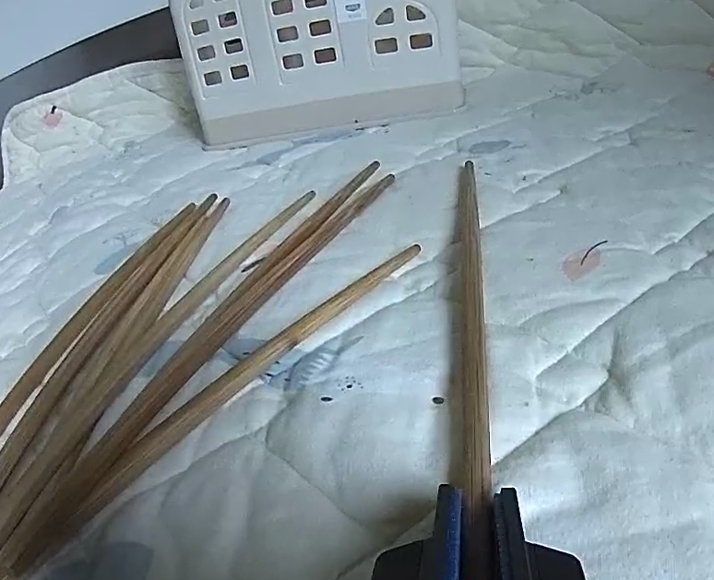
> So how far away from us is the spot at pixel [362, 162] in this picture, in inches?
12.3
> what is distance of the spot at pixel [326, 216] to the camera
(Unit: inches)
10.4
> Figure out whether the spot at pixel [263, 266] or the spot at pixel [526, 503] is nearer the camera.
spot at pixel [526, 503]
